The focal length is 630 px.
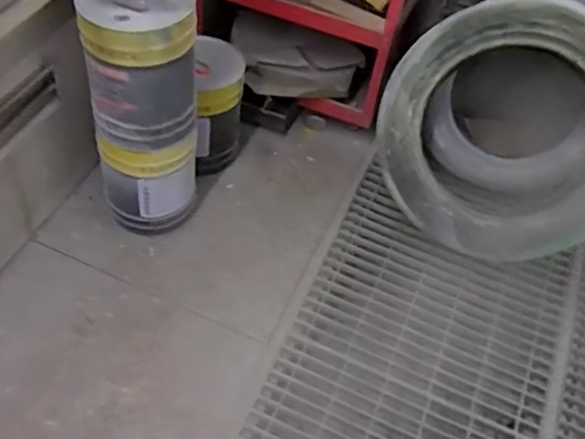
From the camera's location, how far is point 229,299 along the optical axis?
1706 mm

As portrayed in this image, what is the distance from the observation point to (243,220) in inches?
76.09

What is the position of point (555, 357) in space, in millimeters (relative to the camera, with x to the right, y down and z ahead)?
(699, 368, 1723)

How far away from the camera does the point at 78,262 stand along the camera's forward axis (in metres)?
1.621

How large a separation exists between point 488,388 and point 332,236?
0.614 m

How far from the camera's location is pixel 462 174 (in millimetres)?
1940

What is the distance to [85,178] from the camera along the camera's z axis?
70.40 inches

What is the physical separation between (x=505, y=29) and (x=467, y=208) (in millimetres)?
501

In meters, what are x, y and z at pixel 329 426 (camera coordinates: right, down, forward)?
(0.089, 0.500, 1.529)

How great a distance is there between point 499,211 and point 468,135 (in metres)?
0.246

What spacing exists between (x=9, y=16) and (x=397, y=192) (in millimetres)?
1098

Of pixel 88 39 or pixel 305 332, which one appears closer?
pixel 88 39

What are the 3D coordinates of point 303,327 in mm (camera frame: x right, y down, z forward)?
(29, 291, 1709)

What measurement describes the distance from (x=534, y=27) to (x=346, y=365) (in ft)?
3.221

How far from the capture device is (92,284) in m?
1.589

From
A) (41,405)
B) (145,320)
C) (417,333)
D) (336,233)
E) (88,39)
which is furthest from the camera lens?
(336,233)

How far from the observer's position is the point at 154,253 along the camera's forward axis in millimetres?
1746

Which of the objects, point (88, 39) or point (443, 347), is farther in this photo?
point (443, 347)

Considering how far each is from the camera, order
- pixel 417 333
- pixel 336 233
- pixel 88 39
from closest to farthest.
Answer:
1. pixel 88 39
2. pixel 417 333
3. pixel 336 233

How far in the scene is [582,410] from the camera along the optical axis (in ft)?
5.499

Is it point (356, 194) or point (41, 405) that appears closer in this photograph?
point (41, 405)

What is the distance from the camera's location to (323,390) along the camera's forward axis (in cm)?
159.4

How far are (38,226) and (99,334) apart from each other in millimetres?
398
